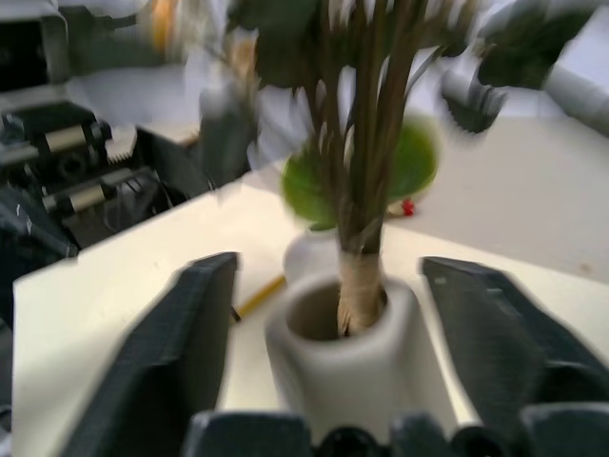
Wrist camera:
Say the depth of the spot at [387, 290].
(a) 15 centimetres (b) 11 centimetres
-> (b) 11 centimetres
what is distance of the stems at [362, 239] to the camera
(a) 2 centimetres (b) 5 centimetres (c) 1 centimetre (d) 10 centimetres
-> (d) 10 centimetres
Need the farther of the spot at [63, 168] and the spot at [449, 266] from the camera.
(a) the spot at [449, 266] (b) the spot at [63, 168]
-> (b) the spot at [63, 168]
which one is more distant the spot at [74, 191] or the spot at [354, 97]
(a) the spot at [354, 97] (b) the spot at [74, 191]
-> (b) the spot at [74, 191]
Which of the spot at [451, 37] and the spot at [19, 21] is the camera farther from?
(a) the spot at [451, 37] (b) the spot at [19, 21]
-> (b) the spot at [19, 21]
